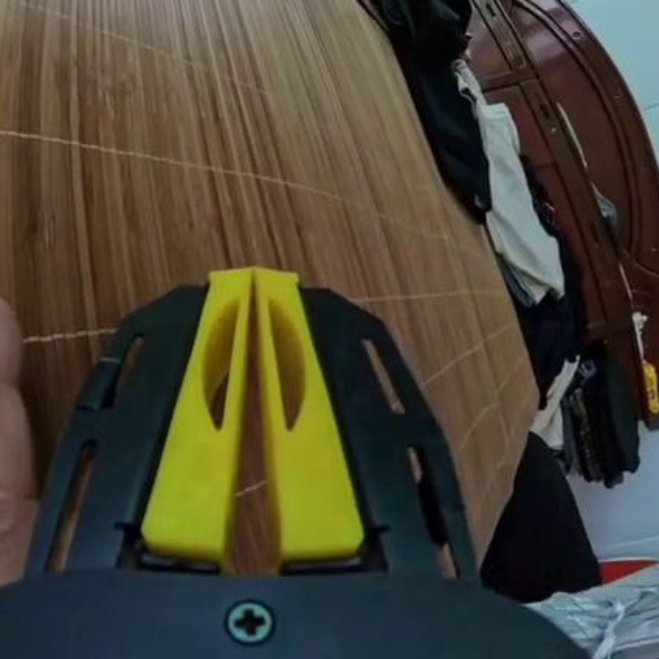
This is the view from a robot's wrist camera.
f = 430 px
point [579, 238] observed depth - 149 centimeters
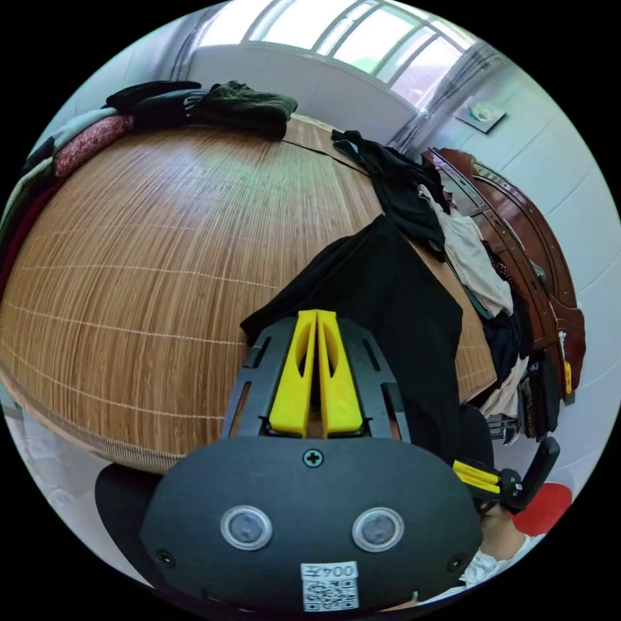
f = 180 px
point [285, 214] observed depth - 28 centimeters
